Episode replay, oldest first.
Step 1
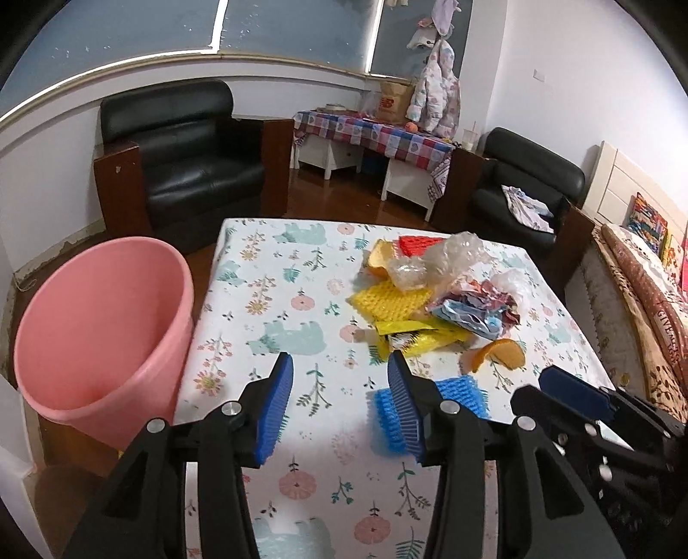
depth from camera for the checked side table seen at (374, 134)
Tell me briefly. Depth: 153 centimetres.
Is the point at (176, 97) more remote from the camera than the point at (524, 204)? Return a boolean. false
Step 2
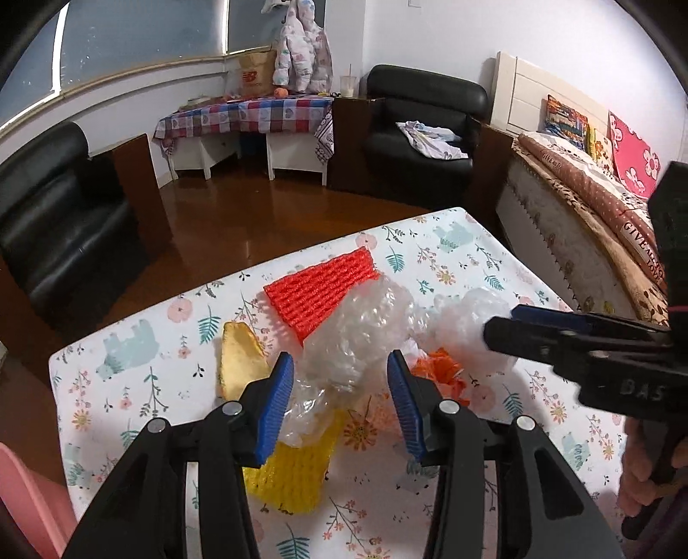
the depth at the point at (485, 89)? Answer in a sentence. It's roughly 123 centimetres from the lens.
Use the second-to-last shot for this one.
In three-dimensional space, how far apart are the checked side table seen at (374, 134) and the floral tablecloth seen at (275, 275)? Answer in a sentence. My estimate is 164 centimetres.
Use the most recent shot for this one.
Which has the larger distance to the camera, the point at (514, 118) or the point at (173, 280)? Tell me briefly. The point at (514, 118).
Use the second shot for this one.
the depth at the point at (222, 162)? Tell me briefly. 182 centimetres or so.
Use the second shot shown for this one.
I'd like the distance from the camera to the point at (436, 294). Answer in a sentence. It's about 24 centimetres away.
